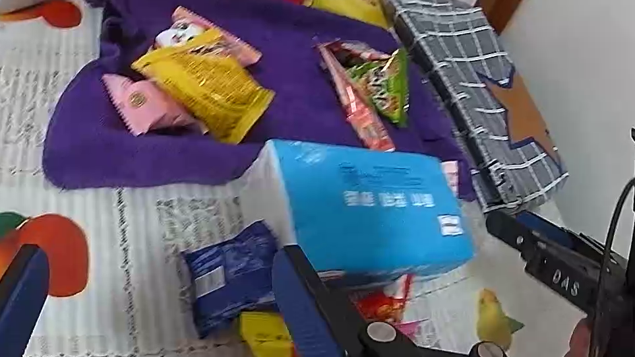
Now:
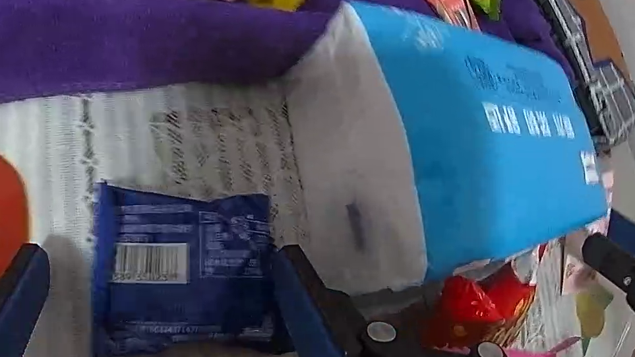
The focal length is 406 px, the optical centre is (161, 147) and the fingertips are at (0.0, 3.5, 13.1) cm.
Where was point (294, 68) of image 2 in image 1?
[243, 174]
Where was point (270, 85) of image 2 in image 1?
[227, 185]
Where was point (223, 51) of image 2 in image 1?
[199, 166]
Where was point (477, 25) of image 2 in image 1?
[385, 134]
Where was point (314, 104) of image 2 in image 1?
[252, 196]
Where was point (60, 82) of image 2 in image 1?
[105, 180]
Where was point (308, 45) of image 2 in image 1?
[250, 162]
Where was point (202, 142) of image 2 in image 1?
[185, 217]
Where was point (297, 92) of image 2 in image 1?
[244, 189]
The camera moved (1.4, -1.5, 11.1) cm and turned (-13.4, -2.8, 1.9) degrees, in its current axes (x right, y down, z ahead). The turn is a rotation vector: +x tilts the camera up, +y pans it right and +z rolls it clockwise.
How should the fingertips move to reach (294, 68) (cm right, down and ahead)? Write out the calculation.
Match in image 1: (243, 174)
Lens distortion: too large to triangulate
Estimated depth ≈ 15.0 cm
Right of the camera ≈ 5.2 cm
Down from the camera ≈ -3.1 cm
Offset = (right, down, depth) - fingertips = (5.2, -3.1, 15.0) - (0.0, 3.5, 13.1) = (5.2, -6.6, 1.9) cm
Is that point where the fingertips would close? no
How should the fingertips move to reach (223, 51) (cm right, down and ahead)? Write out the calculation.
Match in image 1: (199, 166)
Lens distortion: too large to triangulate
Estimated depth ≈ 13.7 cm
Right of the camera = (x - centre x) · depth / focal length = (223 - 161) · 13.7 / 406 = 2.1 cm
Down from the camera = (y - centre y) · depth / focal length = (51 - 147) · 13.7 / 406 = -3.2 cm
Offset = (right, down, depth) - fingertips = (2.1, -3.2, 13.7) - (0.0, 3.5, 13.1) = (2.1, -6.7, 0.6) cm
Is that point where the fingertips would close? no
